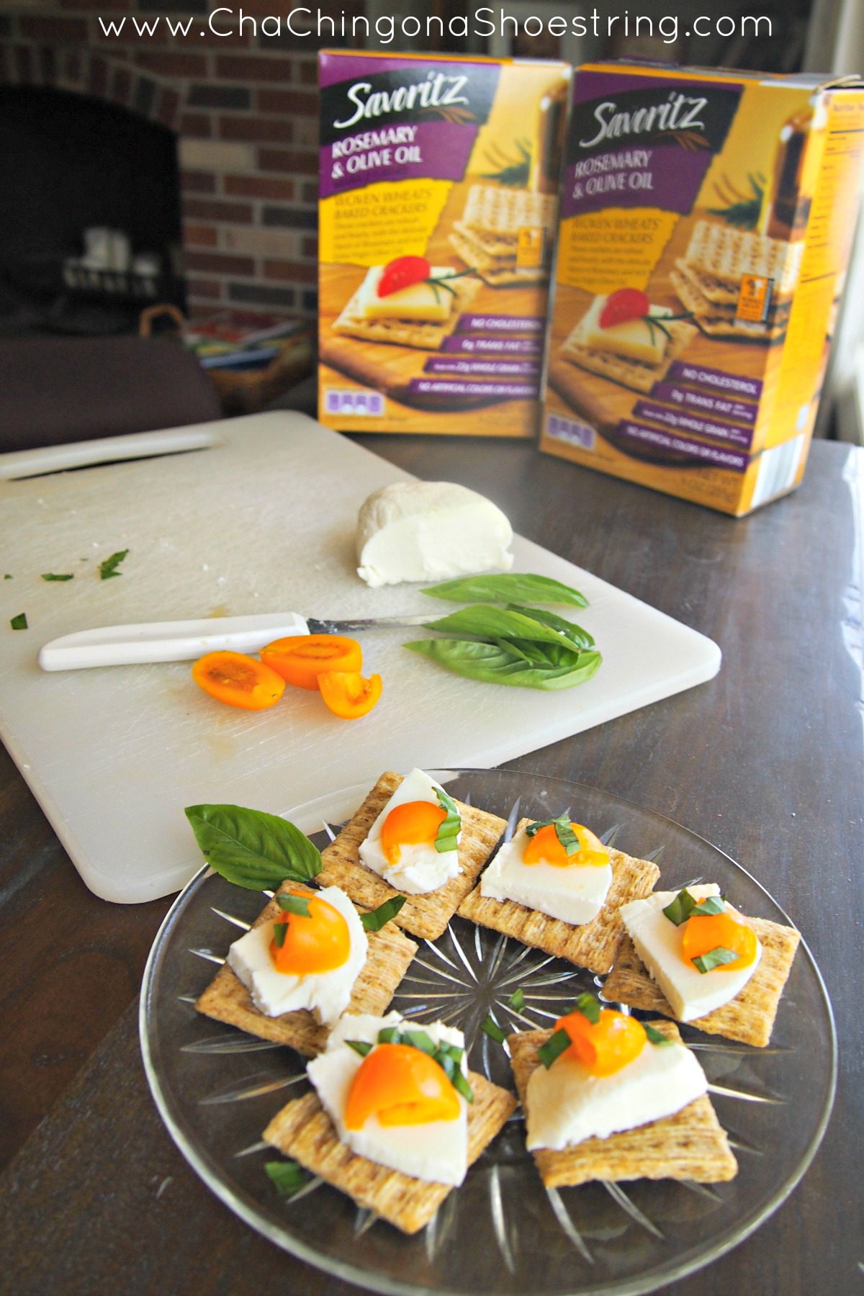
1. Measure longest side of the ball of mozzarella cheese.
Options: 2.4 in | 1.1 in
2.4 in
2. How broad is the halved orange tomato near (311,657)?
0.7 in
3. What's the sliced orange cherry tomato near (400,1089)'s width?
Options: 0.5 in | 1.0 in
1.0 in
4. Give me the depth of the sliced orange cherry tomato near (400,1089).
Options: 6.0 in | 13.0 in | 1.3 in | 2.8 in
13.0 in
5. Can u tell how long the halved orange tomato near (311,657) is
Options: 1.4 in | 0.6 in | 0.9 in
1.4 in
6. Which is nearer in depth, the square woven wheat cracker near (369,1176) or the ball of mozzarella cheese?
Options: the ball of mozzarella cheese | the square woven wheat cracker
the square woven wheat cracker
